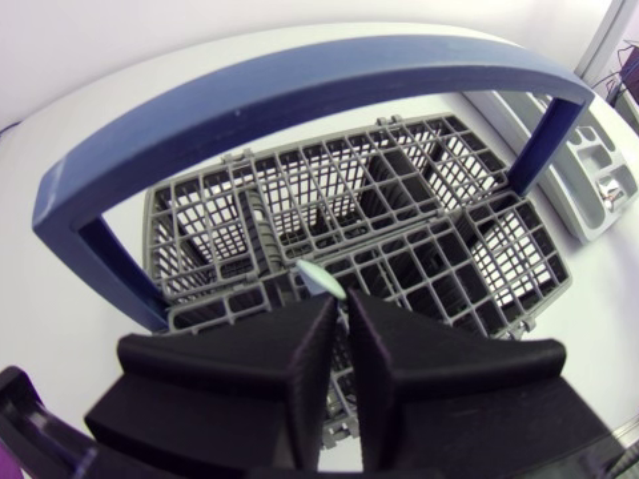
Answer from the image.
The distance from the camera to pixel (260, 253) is 5.6 in.
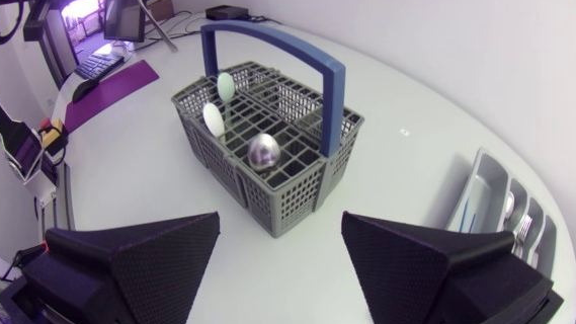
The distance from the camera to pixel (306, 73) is 22.1 in.
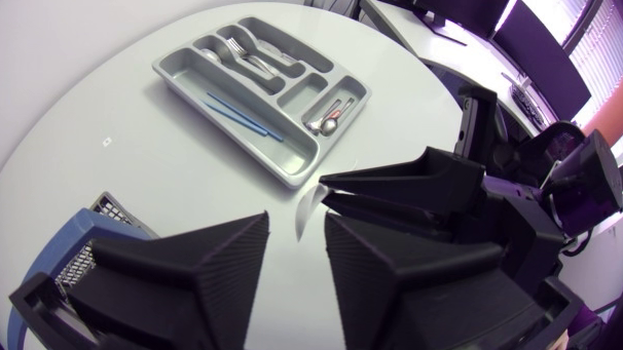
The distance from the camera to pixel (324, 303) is 11.4 in.
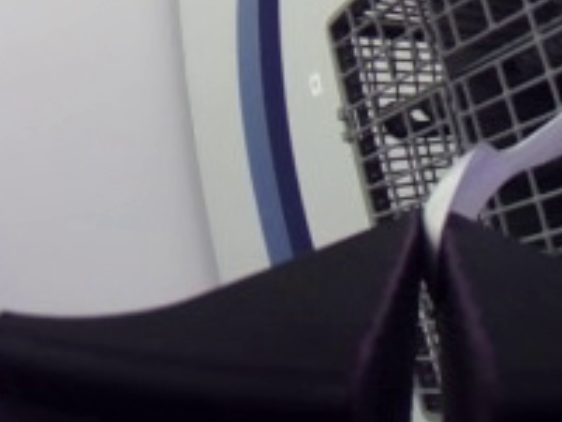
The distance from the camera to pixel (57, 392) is 1.9 in.
